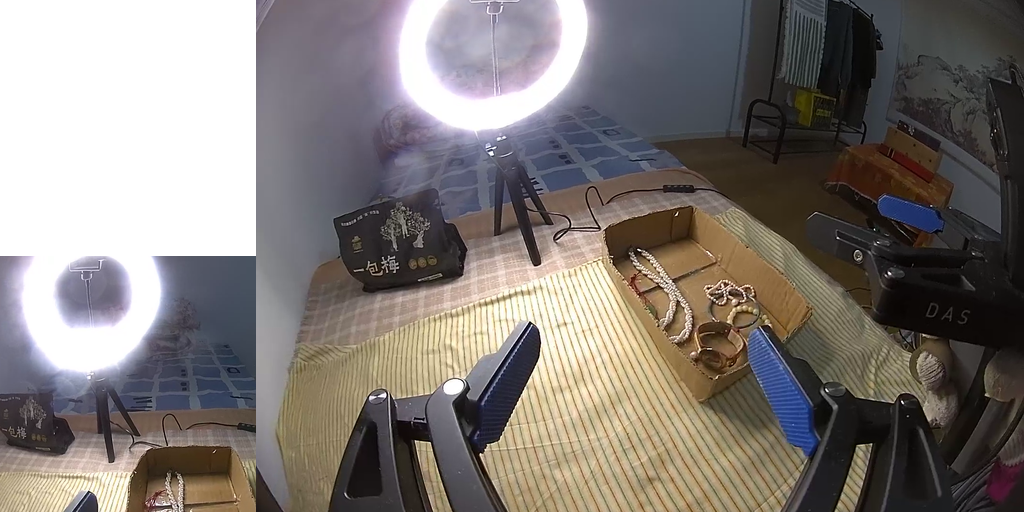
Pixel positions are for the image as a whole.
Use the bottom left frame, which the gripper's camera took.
### Camera-wise, the point at (200, 402) or the point at (142, 344), which is closer? Reply in plain English.
The point at (200, 402) is closer.

### In this picture, how far from the camera is the point at (90, 334)? Reply in plain English.
The camera is 47.4 cm from the point at (90, 334).

### What distance is the point at (101, 303) from the camera at? Reply in plain English.
Its depth is about 44.6 cm.

### Can you tell how far the point at (237, 346) is from the camera? Reply in plain English.
About 162.7 cm.

### Check if the point at (176, 308) is closer to camera than the point at (248, 466).
no

### Distance of the point at (237, 346) relative to the point at (200, 402)? Reply in plain English.
approx 111.3 cm

